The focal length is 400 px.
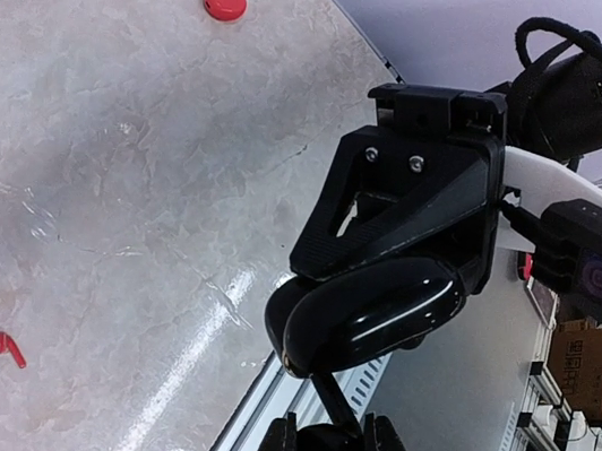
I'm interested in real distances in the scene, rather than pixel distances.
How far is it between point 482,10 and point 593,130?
0.435 metres

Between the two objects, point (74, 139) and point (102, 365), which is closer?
point (102, 365)

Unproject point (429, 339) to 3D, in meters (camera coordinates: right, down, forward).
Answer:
(0.163, 0.146, 0.479)

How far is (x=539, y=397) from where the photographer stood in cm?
66.5

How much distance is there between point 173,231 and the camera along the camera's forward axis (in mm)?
319

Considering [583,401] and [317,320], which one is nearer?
[317,320]

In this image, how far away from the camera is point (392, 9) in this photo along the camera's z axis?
1.863 ft

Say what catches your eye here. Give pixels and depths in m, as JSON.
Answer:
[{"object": "red earbud", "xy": [6, 348], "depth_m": 0.215}, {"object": "small red pebble-shaped case", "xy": [224, 1], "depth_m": 0.381}, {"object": "glossy shell", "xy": [373, 309], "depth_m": 0.096}, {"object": "black earbud", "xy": [330, 448], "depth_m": 0.087}]

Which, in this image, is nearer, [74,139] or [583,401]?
[74,139]

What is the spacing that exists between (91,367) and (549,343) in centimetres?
87.2

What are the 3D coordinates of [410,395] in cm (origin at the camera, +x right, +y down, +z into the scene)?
(12.9, 20.3, 43.7)

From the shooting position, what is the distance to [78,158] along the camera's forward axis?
281mm

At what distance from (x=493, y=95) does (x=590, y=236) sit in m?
0.072

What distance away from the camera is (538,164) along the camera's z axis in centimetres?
14.9

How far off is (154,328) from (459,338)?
16.52 inches

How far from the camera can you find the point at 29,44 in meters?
0.265

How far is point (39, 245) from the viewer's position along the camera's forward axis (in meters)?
0.250

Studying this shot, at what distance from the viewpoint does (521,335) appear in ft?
2.134
